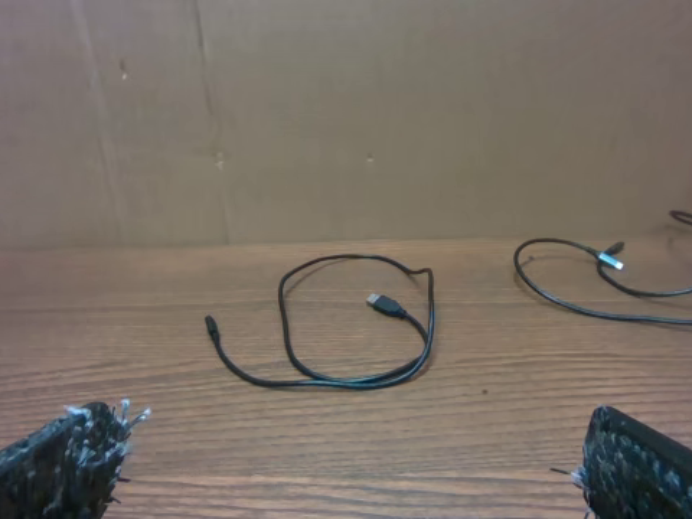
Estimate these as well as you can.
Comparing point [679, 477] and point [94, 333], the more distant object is point [94, 333].
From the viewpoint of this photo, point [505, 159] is 58.9 cm away.
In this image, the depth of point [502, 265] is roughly 55.5 cm.
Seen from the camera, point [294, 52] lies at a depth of 54.7 cm.
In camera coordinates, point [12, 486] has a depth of 6.6 cm.
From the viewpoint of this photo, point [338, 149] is 59.2 cm away.
